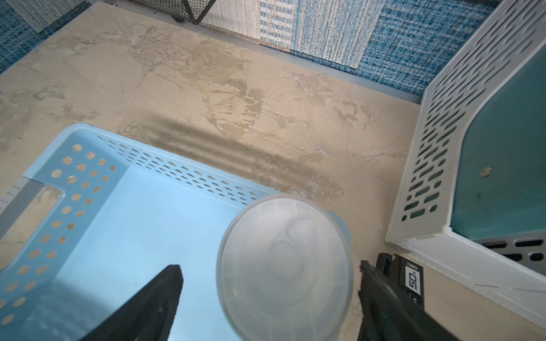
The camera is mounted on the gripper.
how much to nudge the hand left or right for the light-blue perforated basket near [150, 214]
Give it in metres.
0.156 left

How far away along the pointing direction is the light-blue perforated basket from the gripper fingertips, in metres?
0.133

